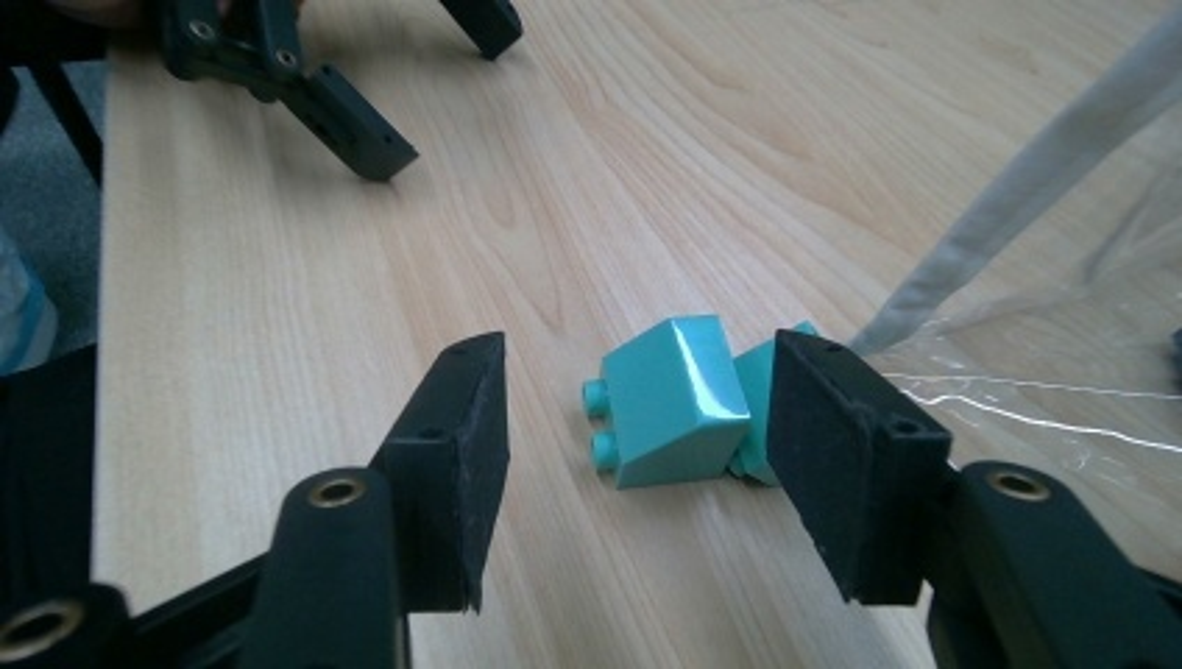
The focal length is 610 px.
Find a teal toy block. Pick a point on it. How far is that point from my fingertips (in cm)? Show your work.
Where the fingertips would meet: at (638, 370), depth ≈ 11.2 cm
Teal toy block: at (667, 400), depth ≈ 14.4 cm
Ahead = object depth - fingertip depth = 14.4 - 11.2 = 3.2 cm
Right of the fingertips ≈ 1.0 cm
Down from the fingertips ≈ 0.9 cm
Straight-line distance = √(ahead² + right² + down²) = √(3.2² + 1.0² + 0.9²) = 3.5 cm
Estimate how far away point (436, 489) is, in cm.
7.0
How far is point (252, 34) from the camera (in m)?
0.186
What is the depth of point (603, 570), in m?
0.146
